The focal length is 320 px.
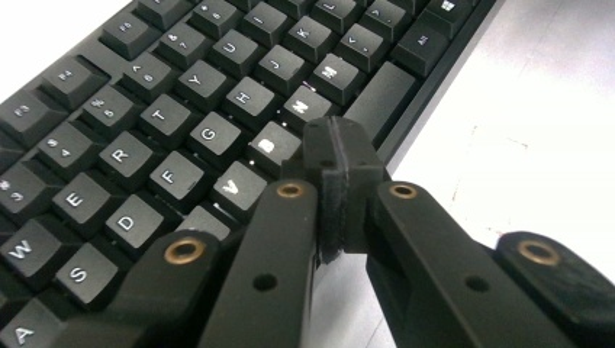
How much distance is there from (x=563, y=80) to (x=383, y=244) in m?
0.139

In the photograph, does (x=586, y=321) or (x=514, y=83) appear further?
(x=514, y=83)

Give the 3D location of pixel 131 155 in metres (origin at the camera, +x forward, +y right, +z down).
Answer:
(0.105, -0.059, -0.006)

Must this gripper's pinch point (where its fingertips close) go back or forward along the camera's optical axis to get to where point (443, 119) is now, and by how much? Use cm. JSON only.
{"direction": "forward", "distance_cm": 2.8}

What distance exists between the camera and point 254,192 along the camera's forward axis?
10.2 cm

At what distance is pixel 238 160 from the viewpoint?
0.107 m

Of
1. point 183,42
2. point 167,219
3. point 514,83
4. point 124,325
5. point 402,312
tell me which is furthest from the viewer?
point 514,83

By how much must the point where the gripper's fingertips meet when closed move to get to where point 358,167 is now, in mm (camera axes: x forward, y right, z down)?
(-30, 8, 3)

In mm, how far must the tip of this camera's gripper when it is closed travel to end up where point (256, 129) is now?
26

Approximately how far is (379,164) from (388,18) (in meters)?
0.082

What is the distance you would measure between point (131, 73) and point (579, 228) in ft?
0.586

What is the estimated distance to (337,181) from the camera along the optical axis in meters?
0.077

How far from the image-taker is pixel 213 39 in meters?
0.126

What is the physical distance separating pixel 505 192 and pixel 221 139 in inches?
4.36

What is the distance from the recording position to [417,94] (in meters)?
0.122

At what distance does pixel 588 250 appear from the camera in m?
0.116

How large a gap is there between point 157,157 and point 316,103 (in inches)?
2.30

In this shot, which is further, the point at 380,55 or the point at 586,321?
the point at 380,55

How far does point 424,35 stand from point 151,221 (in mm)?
124

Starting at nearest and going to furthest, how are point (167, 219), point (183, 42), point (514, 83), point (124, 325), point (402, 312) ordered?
1. point (124, 325)
2. point (402, 312)
3. point (167, 219)
4. point (183, 42)
5. point (514, 83)

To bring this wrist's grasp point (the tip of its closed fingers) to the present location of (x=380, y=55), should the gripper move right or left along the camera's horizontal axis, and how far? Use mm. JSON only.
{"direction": "right", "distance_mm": 25}

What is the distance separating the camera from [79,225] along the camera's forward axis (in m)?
0.097

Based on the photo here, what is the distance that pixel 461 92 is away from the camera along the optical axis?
14.1 cm

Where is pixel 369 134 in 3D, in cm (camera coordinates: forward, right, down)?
(11.3, 2.2, -1.4)

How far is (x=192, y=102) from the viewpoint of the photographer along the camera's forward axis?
0.116 metres

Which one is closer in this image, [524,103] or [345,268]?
[345,268]

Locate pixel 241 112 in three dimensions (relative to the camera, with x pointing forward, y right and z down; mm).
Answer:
(112, -24, -22)
